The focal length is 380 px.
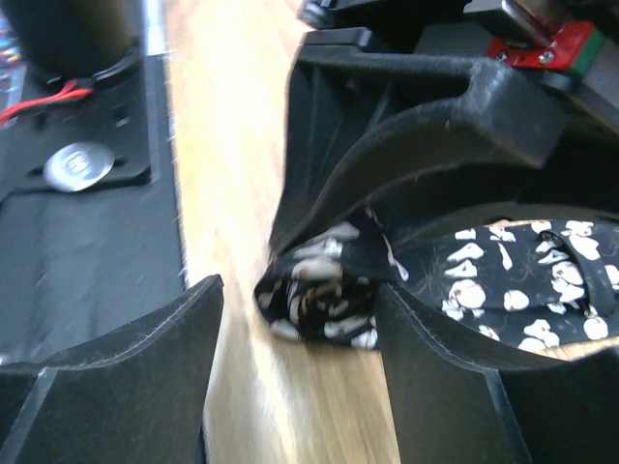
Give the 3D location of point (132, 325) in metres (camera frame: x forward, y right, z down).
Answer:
(0.096, -0.046, 0.023)

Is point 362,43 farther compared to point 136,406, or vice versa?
point 362,43

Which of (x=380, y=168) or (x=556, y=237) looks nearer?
(x=380, y=168)

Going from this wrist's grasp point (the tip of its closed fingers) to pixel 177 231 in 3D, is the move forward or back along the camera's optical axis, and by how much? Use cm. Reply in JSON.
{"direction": "forward", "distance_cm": 4.1}

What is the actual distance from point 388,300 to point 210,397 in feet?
0.283

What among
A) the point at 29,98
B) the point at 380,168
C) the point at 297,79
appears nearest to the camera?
the point at 380,168

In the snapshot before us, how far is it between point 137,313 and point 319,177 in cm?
10.4

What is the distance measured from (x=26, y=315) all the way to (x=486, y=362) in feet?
0.586

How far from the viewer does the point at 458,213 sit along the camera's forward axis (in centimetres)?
12.3

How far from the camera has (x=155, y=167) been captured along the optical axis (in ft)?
0.678

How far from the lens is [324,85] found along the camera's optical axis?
0.121 m

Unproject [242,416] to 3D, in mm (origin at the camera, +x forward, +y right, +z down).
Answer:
(151, -28, 73)

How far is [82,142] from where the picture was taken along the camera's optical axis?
0.205m

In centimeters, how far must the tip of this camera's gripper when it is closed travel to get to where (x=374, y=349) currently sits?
5.1

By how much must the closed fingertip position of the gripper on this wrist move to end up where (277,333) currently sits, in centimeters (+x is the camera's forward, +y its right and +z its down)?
(2.0, -1.0, 2.5)

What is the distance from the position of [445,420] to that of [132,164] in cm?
19.2

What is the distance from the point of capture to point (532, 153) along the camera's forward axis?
0.070 metres

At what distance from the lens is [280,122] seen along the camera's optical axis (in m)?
0.235

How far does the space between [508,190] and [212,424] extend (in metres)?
0.136

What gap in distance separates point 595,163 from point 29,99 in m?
0.267

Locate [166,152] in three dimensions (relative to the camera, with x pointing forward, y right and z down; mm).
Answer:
(213, -82, -46)

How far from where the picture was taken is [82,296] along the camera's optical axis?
0.168 meters

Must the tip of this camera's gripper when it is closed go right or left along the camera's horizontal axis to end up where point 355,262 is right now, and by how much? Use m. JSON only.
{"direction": "right", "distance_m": 0.021}

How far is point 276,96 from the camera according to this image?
24.6 cm

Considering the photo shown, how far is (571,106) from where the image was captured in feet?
0.238

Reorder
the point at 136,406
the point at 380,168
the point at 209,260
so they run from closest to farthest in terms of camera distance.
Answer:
1. the point at 136,406
2. the point at 380,168
3. the point at 209,260

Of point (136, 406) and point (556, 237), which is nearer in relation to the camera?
point (136, 406)
